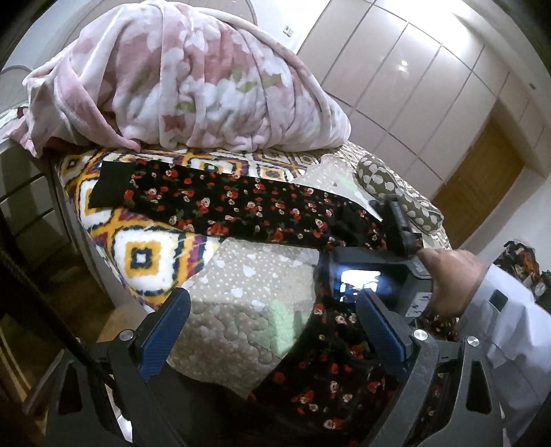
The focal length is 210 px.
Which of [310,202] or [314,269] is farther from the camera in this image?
[310,202]

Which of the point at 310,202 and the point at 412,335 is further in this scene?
the point at 310,202

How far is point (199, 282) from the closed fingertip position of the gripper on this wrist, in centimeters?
11.3

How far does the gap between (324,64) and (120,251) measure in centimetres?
246.6

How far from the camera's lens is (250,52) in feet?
1.05

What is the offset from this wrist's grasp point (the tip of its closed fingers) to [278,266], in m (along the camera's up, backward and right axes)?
(-0.013, -0.152, 0.006)

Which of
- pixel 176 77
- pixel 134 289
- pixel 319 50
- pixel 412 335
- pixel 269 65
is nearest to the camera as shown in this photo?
pixel 412 335

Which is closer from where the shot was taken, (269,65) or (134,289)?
(134,289)

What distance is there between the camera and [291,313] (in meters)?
0.23

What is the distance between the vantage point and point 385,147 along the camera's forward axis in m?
1.92

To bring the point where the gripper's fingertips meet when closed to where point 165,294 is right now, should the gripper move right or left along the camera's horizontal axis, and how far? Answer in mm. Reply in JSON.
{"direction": "left", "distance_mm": 115}

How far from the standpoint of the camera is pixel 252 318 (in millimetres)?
208

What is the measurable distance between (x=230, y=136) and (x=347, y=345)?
44.4 centimetres

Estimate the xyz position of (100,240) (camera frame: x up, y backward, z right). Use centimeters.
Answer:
(-1.2, -20.6, -22.3)

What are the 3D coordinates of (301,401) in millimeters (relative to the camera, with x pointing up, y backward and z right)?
(-177, -166, 28)

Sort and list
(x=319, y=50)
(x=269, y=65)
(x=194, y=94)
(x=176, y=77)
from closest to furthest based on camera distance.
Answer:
(x=176, y=77) → (x=194, y=94) → (x=269, y=65) → (x=319, y=50)

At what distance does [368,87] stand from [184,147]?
85.29 inches

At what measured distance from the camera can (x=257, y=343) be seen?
0.19 m

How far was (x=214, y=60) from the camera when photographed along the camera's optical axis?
0.29 m

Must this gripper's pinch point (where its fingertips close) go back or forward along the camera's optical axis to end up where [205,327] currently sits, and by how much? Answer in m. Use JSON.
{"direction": "forward", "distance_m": 0.058}

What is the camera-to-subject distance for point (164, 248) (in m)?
0.22

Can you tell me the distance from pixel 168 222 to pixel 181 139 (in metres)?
0.23

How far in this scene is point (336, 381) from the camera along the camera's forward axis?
180 mm

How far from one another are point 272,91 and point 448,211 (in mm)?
3229

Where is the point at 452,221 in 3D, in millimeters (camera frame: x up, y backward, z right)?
(133, -2363, 2695)

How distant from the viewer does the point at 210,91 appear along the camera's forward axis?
0.32 m

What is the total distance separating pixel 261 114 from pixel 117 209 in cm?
35.5
